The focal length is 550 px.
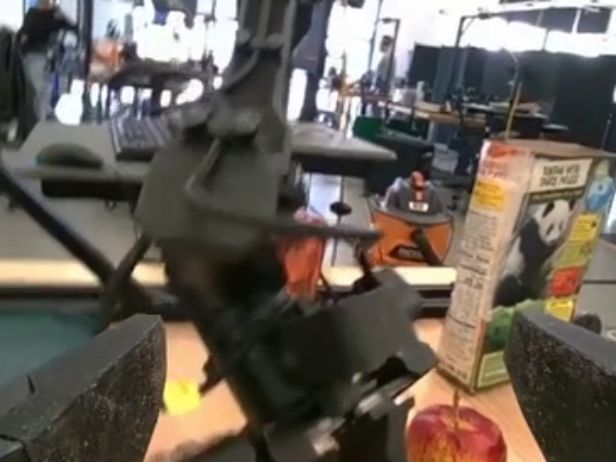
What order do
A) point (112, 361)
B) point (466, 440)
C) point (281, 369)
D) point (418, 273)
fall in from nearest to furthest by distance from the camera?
point (112, 361)
point (281, 369)
point (466, 440)
point (418, 273)

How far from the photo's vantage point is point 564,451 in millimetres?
91

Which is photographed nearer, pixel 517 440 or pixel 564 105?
pixel 517 440

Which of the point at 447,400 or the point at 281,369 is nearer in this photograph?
the point at 281,369

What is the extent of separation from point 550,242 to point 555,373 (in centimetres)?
53.2

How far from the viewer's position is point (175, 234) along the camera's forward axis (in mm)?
236

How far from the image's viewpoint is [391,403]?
0.286 m

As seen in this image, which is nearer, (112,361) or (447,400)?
(112,361)

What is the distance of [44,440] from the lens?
6.2 cm

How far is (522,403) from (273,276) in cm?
19.2

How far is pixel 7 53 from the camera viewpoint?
3349 millimetres

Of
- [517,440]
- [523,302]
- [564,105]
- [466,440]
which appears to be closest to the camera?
[466,440]

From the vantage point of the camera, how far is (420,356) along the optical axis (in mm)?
318

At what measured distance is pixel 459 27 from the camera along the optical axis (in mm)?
4878

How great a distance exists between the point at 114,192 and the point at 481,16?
463.8 cm

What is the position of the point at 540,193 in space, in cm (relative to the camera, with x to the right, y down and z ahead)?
(22.6, -3.6, 53.8)

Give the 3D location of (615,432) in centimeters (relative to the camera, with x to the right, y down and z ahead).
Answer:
(4.4, 2.9, 8.0)

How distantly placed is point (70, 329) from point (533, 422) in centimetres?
54.3

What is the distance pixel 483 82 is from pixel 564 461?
16.960 feet

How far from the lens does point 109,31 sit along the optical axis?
4205mm

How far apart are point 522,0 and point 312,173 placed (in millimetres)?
4490

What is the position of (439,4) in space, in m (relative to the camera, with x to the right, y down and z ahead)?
(1.154, -1.999, 4.848)

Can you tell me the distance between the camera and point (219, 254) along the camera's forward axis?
9.76 inches
